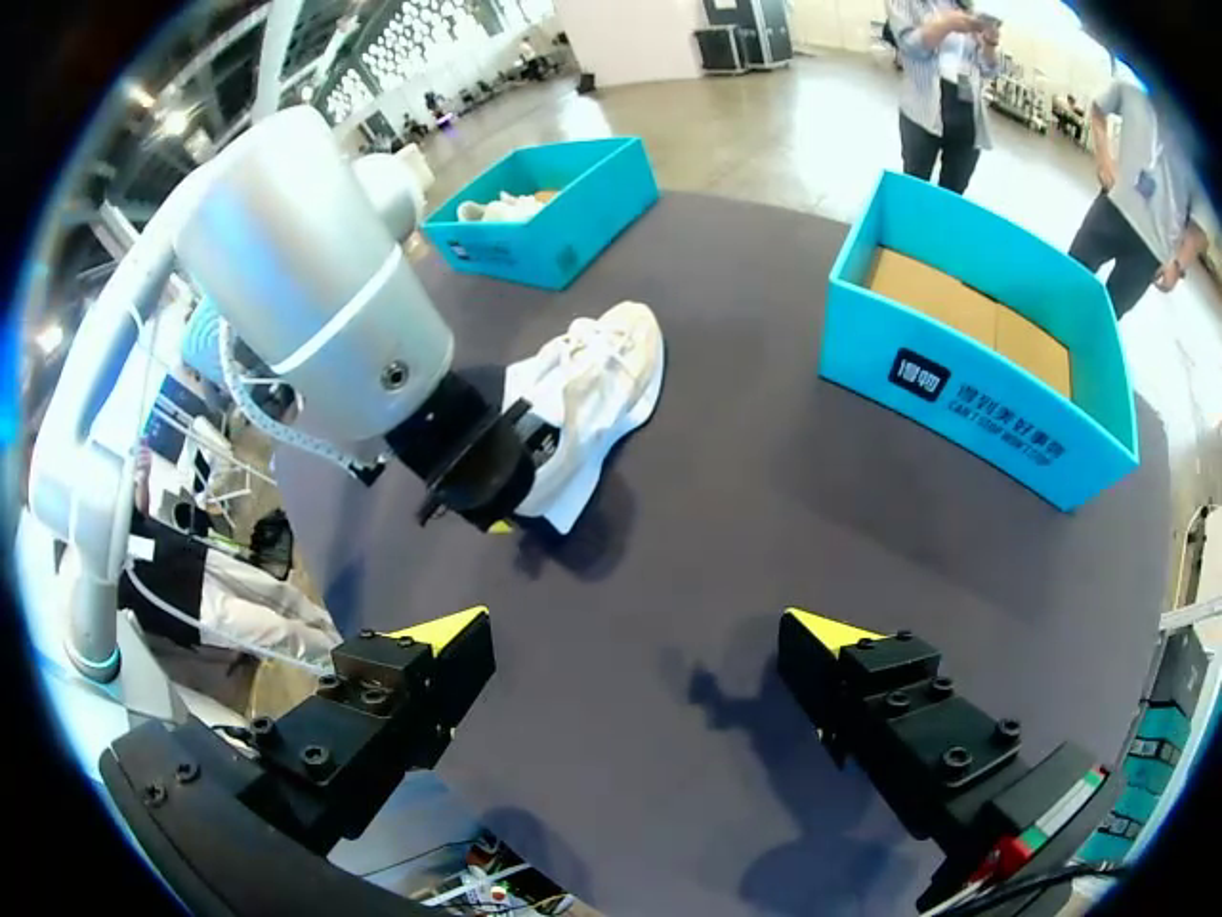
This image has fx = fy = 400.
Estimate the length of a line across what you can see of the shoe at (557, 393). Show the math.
True size: about 13.5 cm
Edge pixels: (514, 363), (620, 438)
Size in the image = sqrt((620 - 514)^2 + (438 - 363)^2) = 130 px
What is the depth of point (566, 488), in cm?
39.1
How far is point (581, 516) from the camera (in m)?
0.424
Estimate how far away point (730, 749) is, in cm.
29.2
